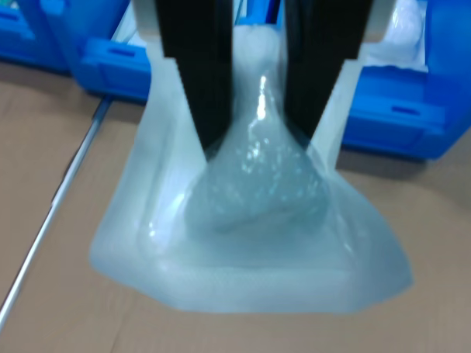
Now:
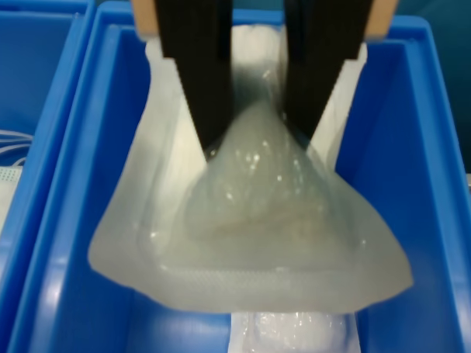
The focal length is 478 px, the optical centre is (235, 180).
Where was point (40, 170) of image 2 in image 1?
out of view
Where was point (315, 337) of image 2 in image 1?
[401, 38]
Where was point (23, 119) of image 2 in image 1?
out of view
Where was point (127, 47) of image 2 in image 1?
out of view
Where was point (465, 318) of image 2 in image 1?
out of view
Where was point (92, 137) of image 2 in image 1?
out of view
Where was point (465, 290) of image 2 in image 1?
out of view
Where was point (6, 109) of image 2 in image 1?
out of view
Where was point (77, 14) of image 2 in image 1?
out of view
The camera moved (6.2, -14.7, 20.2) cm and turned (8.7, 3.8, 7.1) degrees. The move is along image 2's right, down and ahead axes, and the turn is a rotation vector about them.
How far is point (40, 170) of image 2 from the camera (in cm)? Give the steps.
In image 1: out of view, so can't triangulate
Depth by eye ~ 16.8 cm
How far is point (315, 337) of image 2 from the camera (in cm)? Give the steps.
In image 1: (401, 38)
Lens distortion: small
Without the rotation = (401, 38) rotated by (-8.7, -3.8, -7.1) degrees = (348, 100)
Disparity in y = 100 - 337 = -237 px
Pixels from centre = 100 - 180 = -80 px
Depth = (focal length * move down - pixels from centre * move ahead) / disparity = (478 * (-14.7) - (-80) * 20.2) / (-237) = (-7026.6 - (-1616)) / (-237) = -5410.6 / (-237) = 22.8 cm
